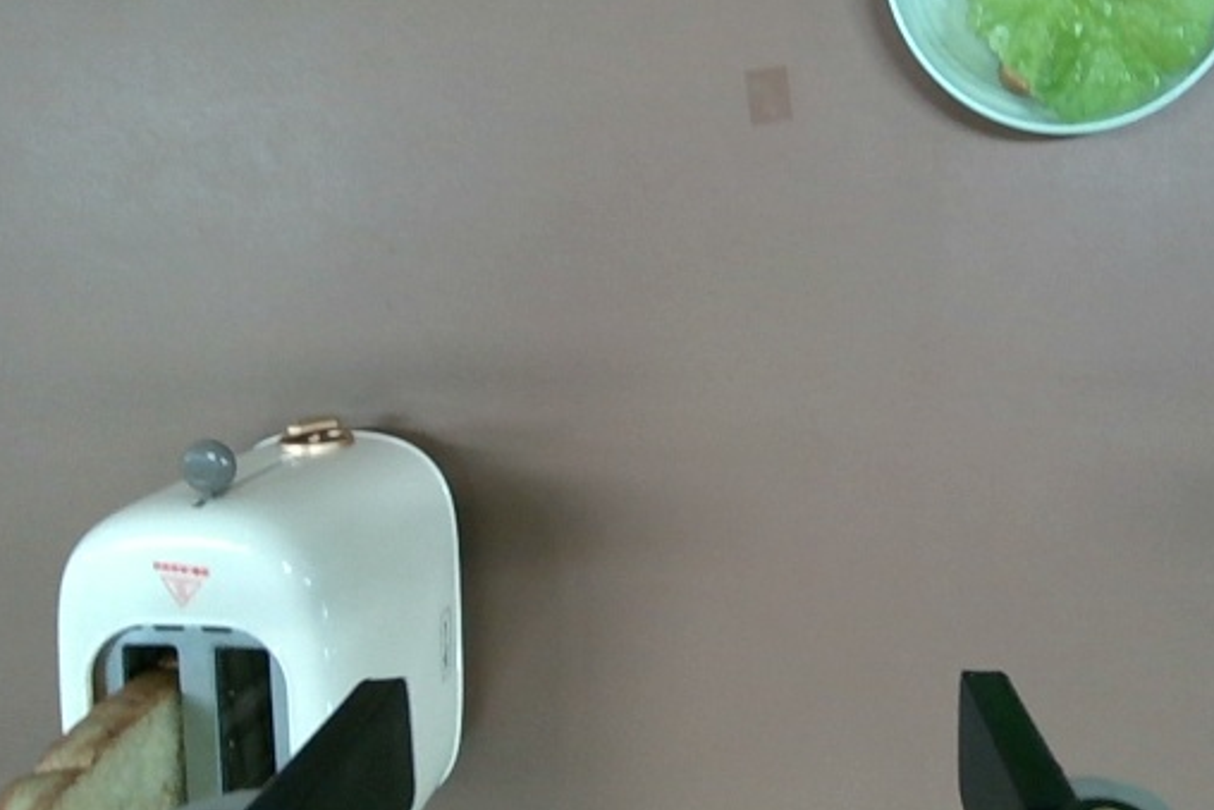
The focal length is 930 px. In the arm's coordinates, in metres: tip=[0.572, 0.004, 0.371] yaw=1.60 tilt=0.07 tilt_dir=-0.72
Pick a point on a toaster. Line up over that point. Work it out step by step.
Toaster: pixel (264, 617)
Where the gripper would land: (762, 359)
Gap right in the picture ~ -0.215 m
Gap up in the picture ~ -0.088 m
Picture right, in the arm's axes = (cos(yaw), sin(yaw)) = (cos(1.60), sin(1.60)) = (-0.029, 1.000)
Picture up, in the arm's axes = (-sin(yaw), cos(yaw)) = (-1.000, -0.029)
Move = gap right * picture right + gap up * picture up = -0.215 * (-0.029, 1.000) + (-0.088) * (-1.000, -0.029) = (0.094, -0.212) m
New position = tip + move = (0.572, 0.004) + (0.094, -0.212) = (0.666, -0.208) m
Length of the move = sqrt(0.094**2 + (-0.212)**2) = 0.232 m
Lined up before the move (within 0.02 m)? 0.232 >= 0.02, so no
